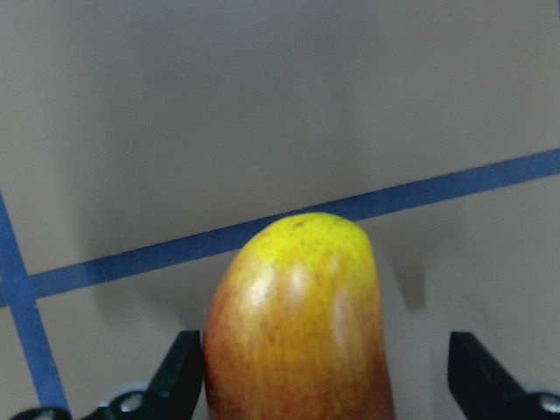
Question: How far back from the lens is the surface at (x=156, y=168)? Report lengths in metres. No need to be exact. Tell me briefly.
Answer: 0.16 m.

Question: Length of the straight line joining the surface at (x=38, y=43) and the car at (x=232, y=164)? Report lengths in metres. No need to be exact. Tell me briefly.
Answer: The camera can't see the car from here.

Question: Distance of the surface at (x=76, y=125) from the lens? Report lengths in metres. No need to be exact. Tell me briefly.
Answer: Looks like 0.15 m.

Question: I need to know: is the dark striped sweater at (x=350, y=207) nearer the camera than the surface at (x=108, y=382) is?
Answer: I don't see the dark striped sweater anywhere in the frame.

